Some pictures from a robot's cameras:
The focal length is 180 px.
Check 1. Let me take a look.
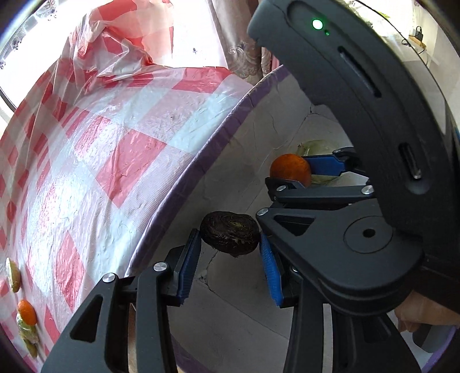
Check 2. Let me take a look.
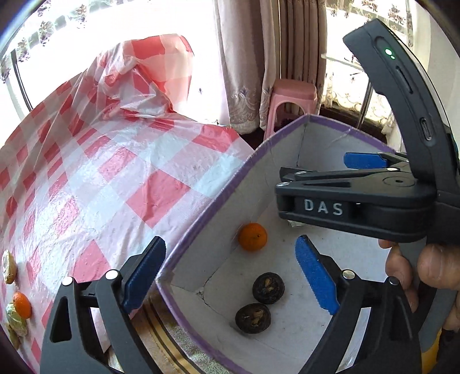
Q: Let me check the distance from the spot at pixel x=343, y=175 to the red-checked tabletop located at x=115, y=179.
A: 24.1 cm
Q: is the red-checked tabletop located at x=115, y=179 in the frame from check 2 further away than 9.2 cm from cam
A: yes
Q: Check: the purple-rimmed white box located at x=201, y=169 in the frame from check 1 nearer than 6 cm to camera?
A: no
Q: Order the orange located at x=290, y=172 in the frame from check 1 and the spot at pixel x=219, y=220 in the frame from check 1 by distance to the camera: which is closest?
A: the spot at pixel x=219, y=220 in the frame from check 1
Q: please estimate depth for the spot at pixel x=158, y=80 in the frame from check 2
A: 25.6 cm
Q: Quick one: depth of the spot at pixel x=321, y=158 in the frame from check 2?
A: 28.5 cm
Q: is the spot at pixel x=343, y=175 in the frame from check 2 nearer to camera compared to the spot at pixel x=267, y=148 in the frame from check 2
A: yes
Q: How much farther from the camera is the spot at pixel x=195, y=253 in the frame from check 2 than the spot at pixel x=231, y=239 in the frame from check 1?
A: 4.8 cm
